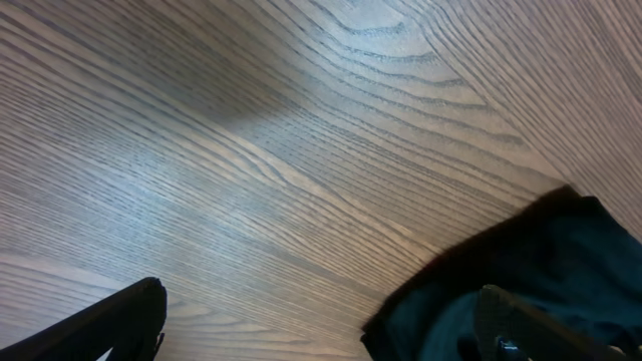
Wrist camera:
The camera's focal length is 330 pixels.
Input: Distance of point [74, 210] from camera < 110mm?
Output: no
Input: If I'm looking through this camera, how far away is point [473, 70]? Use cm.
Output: 23.1cm
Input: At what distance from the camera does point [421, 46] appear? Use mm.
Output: 216mm
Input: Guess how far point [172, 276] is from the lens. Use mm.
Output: 272mm
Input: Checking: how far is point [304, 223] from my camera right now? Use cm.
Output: 26.9cm
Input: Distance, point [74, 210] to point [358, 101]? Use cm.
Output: 21.3cm
